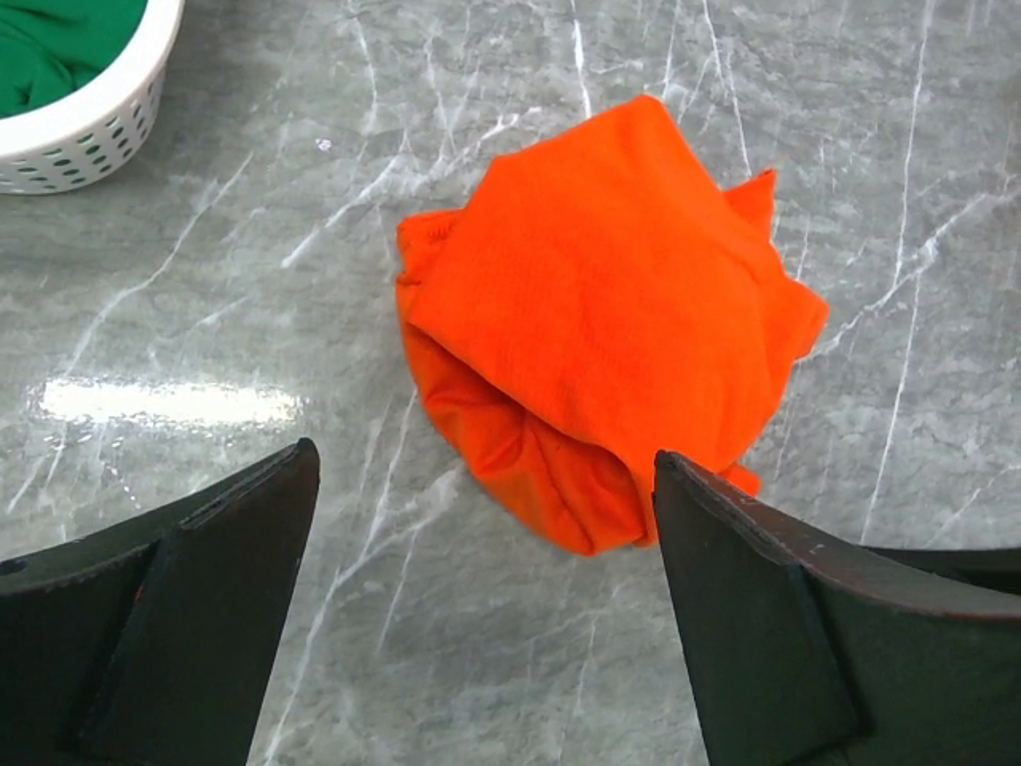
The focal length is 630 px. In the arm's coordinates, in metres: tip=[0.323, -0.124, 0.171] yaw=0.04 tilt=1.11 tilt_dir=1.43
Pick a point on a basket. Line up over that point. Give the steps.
Basket: pixel (66, 144)
Spot straight below the gripper: (384, 484)
Error right in the image ≈ -0.120 m
Error up in the image ≈ 0.102 m
Image right, in the arm's axes = (cos(yaw), sin(yaw)) = (cos(0.04), sin(0.04)) = (0.999, 0.040)
Image up, in the arm's axes = (-sin(yaw), cos(yaw)) = (-0.040, 0.999)
Move = error right × image right + error up × image up = -0.120 × (0.999, 0.040) + 0.102 × (-0.040, 0.999) = (-0.124, 0.097) m
New position = tip + move = (0.323, -0.124) + (-0.124, 0.097) = (0.199, -0.027) m
Length of the move = √((-0.124)² + 0.097²) = 0.157 m
Lined up already (within 0.02 m)? 0.157 ≥ 0.02, so no
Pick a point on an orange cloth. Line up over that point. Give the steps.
Orange cloth: pixel (603, 315)
Spot straight below the gripper: (384, 484)
Error right in the image ≈ 0.081 m
Error up in the image ≈ 0.072 m
Image right, in the arm's axes = (cos(yaw), sin(yaw)) = (cos(0.04), sin(0.04)) = (0.999, 0.040)
Image up, in the arm's axes = (-sin(yaw), cos(yaw)) = (-0.040, 0.999)
Move = error right × image right + error up × image up = 0.081 × (0.999, 0.040) + 0.072 × (-0.040, 0.999) = (0.078, 0.075) m
New position = tip + move = (0.323, -0.124) + (0.078, 0.075) = (0.401, -0.049) m
Length of the move = √(0.078² + 0.075²) = 0.108 m
Lined up already (within 0.02 m)? 0.108 ≥ 0.02, so no
